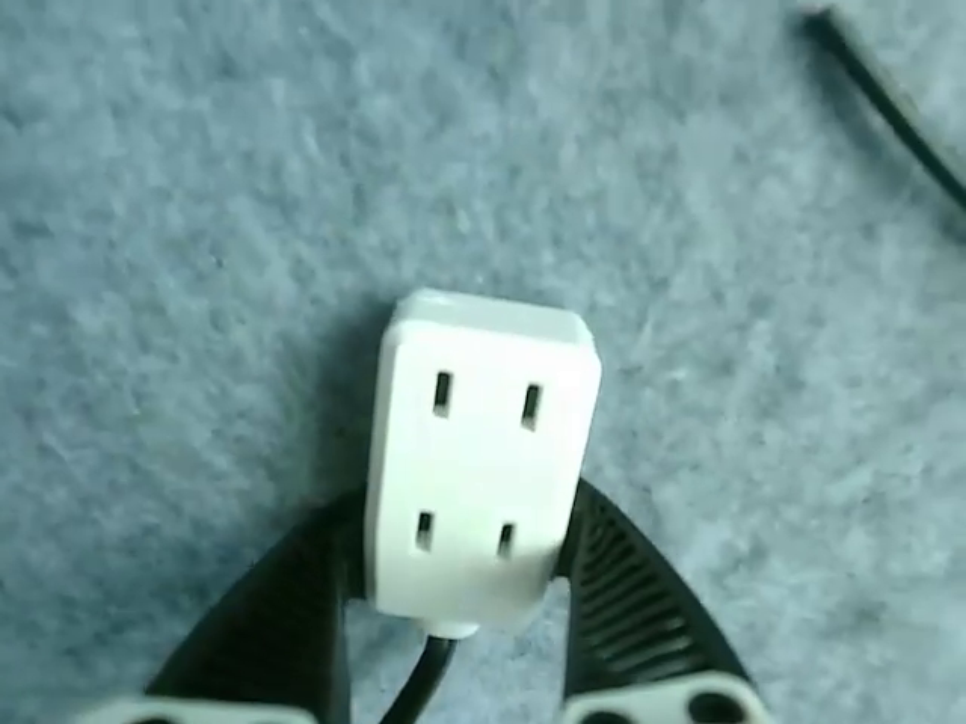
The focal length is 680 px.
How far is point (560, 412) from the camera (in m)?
0.091
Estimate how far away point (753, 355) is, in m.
0.105
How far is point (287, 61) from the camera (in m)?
0.086
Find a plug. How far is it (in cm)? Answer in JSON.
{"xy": [488, 383], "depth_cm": 8.9}
